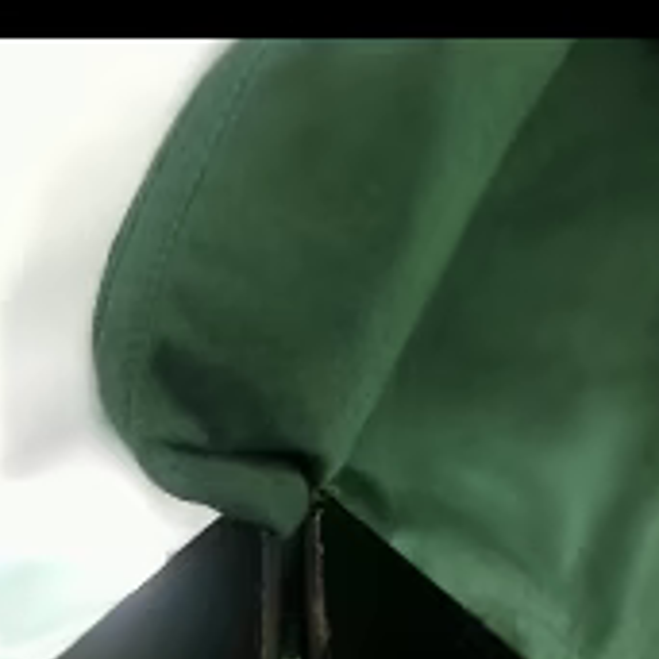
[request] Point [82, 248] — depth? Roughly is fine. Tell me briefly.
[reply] That's 14 centimeters.
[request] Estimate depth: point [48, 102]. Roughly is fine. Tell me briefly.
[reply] It's about 13 centimeters away.
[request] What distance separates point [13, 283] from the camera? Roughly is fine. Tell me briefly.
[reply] Close to 14 centimeters.
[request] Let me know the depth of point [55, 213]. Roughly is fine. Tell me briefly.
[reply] I'd estimate 14 centimeters.
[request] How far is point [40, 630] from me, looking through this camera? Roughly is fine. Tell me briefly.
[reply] Somewhere near 17 centimeters.
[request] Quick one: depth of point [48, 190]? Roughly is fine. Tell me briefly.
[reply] Around 13 centimeters.
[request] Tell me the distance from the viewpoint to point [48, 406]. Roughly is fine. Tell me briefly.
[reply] 15 centimeters, roughly.
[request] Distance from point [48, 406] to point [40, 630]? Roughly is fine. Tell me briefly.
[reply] About 5 centimeters.
